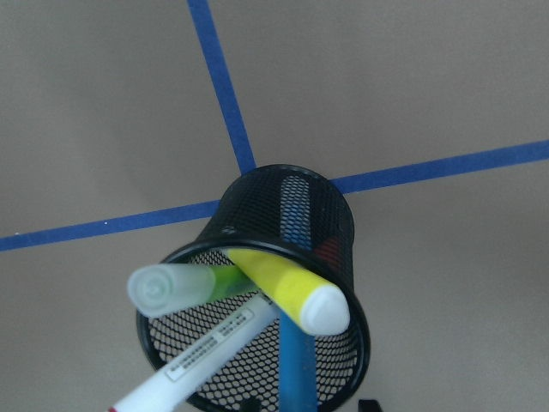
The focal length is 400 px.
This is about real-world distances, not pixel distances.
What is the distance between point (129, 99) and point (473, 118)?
0.595ft

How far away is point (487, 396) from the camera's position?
25.8 cm

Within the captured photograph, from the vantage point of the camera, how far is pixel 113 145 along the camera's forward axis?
0.233 m

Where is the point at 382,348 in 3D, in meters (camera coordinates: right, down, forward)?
(0.070, 0.094, 0.257)

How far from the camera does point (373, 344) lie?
0.257 metres

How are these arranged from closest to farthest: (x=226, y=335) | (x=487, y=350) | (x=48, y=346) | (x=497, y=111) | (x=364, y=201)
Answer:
1. (x=226, y=335)
2. (x=497, y=111)
3. (x=364, y=201)
4. (x=487, y=350)
5. (x=48, y=346)

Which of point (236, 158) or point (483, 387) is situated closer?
point (236, 158)

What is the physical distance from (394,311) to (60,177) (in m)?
0.224

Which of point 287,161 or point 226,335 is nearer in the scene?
point 226,335

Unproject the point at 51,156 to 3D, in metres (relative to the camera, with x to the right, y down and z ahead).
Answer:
(-0.138, -0.029, 0.243)

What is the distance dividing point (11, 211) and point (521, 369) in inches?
13.60

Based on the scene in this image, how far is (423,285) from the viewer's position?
0.770 ft

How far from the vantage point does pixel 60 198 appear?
0.254 meters

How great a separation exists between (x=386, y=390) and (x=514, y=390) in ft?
0.262

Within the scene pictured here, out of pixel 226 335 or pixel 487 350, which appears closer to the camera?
pixel 226 335

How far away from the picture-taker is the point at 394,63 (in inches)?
7.54

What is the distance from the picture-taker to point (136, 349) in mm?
295

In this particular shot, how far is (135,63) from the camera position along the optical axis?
0.212 metres

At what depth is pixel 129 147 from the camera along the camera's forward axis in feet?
0.760

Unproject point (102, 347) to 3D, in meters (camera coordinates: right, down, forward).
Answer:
(-0.131, 0.108, 0.300)

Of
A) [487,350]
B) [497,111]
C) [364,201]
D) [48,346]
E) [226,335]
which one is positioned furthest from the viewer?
[48,346]

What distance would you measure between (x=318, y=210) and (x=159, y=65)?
11.5 centimetres

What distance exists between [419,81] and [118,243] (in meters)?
0.204
